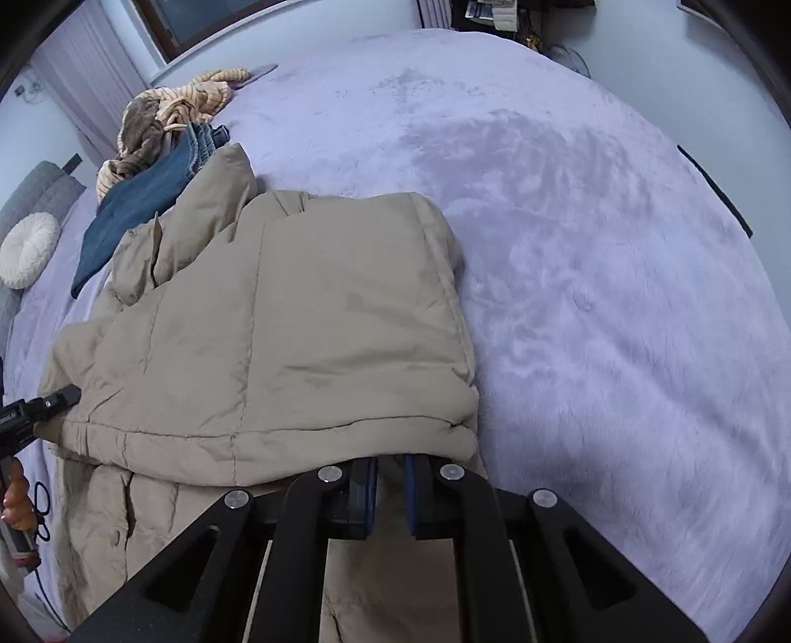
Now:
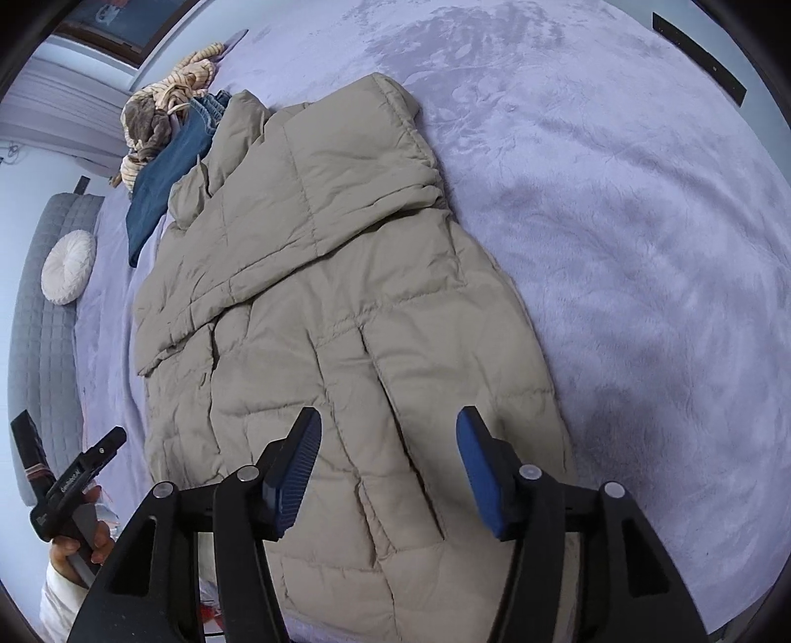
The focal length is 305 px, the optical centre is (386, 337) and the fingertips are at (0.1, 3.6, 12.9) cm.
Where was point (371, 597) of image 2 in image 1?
out of view
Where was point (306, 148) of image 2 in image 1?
[282, 276]
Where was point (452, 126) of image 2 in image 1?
[505, 315]
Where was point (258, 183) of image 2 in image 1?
[200, 306]
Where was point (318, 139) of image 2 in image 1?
[306, 268]
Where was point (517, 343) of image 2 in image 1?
out of view
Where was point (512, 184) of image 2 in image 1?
[578, 452]
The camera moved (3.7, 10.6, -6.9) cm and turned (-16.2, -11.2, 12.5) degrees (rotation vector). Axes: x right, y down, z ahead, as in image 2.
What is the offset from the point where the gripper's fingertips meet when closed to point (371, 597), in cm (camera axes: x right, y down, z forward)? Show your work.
Match in image 1: out of view, so can't triangulate
Depth by eye ≈ 15.7 cm
Right of the camera ≈ -1.1 cm
Down from the camera ≈ 18.4 cm
From the fingertips = (right, down, depth) − fingertips = (-1.1, 18.4, 15.7) − (0.1, 3.6, 12.9) = (-1.2, 14.8, 2.8) cm
Between the fingers? no
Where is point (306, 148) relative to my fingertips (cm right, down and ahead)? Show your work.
Match in image 1: (282, 276)
Lens distortion: too large to triangulate
Depth by eye ≈ 22.6 cm
Right of the camera ≈ -7.1 cm
Down from the camera ≈ -16.7 cm
From the fingertips = (right, down, depth) − fingertips = (-7.1, -16.7, 22.6) − (0.1, 3.6, 12.9) = (-7.2, -20.3, 9.7) cm
Between the fingers? no
